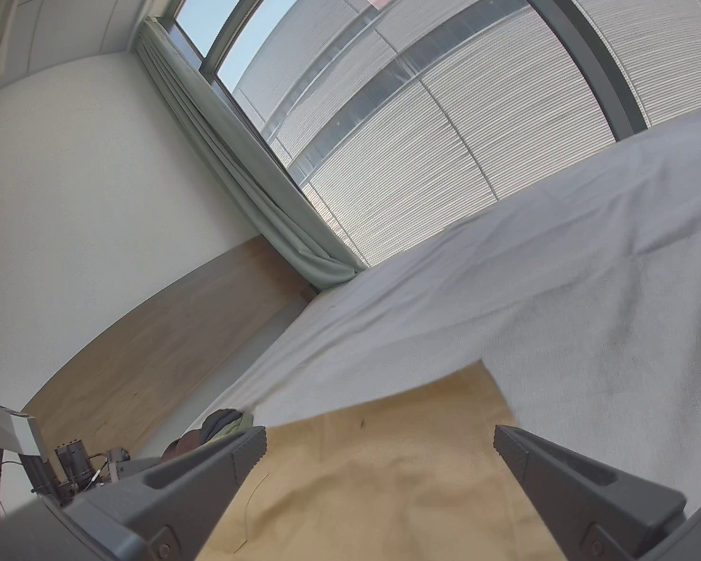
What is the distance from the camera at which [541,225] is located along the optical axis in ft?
1.212

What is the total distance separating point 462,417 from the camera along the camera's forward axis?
0.164 metres

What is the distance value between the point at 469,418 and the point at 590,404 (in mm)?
91

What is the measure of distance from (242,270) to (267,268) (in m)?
0.138

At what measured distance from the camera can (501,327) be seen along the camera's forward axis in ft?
0.763

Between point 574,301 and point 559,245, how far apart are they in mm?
147

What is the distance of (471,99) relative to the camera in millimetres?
754

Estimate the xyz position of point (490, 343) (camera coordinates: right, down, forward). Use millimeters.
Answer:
(144, 63, 222)

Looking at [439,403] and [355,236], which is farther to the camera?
[355,236]

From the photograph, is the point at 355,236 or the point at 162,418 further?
the point at 355,236

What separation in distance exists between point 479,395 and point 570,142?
3.418 ft

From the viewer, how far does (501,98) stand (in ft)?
2.288

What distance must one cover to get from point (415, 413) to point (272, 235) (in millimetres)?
1166

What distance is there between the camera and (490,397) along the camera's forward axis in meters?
0.162

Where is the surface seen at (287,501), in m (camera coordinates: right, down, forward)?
(-0.067, 0.206, 0.177)

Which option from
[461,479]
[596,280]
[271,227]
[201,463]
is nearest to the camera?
[201,463]

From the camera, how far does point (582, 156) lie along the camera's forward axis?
0.622m

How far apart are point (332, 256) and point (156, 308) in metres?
0.826

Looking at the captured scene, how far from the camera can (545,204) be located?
440 millimetres

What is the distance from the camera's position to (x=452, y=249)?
60.4 cm

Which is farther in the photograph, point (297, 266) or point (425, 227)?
point (297, 266)

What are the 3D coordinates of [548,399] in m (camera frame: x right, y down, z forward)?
(0.140, 0.082, 0.127)

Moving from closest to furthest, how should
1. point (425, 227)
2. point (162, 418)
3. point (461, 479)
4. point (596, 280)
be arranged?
1. point (461, 479)
2. point (596, 280)
3. point (162, 418)
4. point (425, 227)
